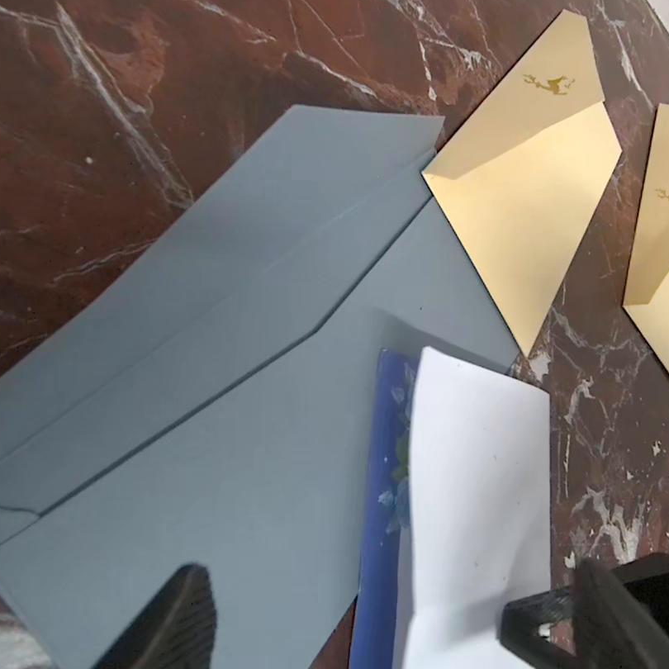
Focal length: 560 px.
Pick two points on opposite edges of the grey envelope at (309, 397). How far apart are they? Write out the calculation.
Physical size ≈ 20.4 cm
Edge pixels: (41, 641), (466, 255)
Apparent size = sqrt((466 - 41)^2 + (641 - 255)^2) = 574 px
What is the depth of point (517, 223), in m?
0.31
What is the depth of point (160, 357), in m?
0.16
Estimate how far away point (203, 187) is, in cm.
18.3
